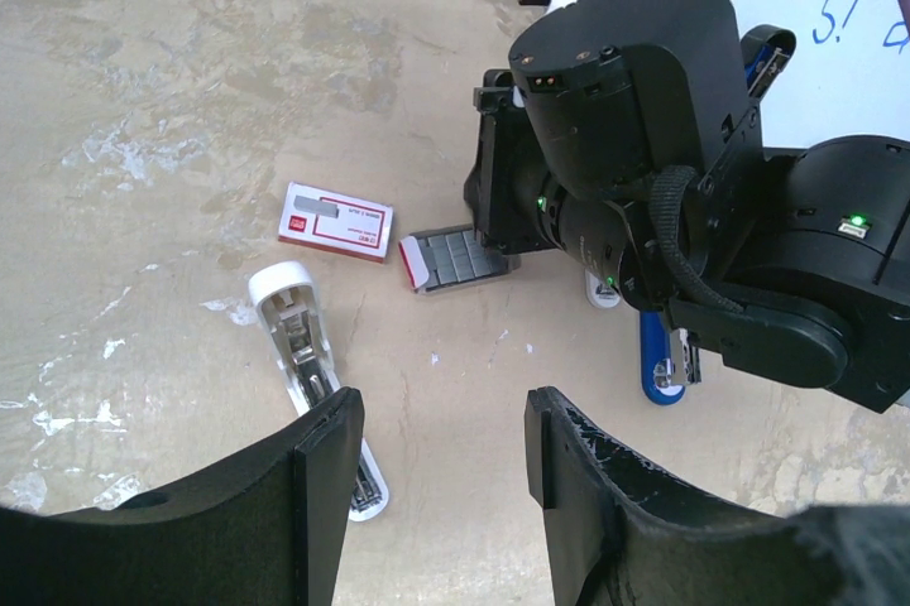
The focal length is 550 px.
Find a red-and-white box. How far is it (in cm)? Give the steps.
Location: (339, 224)
Edges: (283, 210), (390, 234)
Span in the image = √((390 − 283)² + (234 − 210)²) = 110 px
True span ≈ 6.9 cm
Depth = focal length × true span / span in the image = 550 × 6.9 / 110 = 34.5 cm
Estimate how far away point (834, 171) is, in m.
0.178
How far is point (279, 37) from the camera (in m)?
0.378
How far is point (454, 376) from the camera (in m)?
0.373
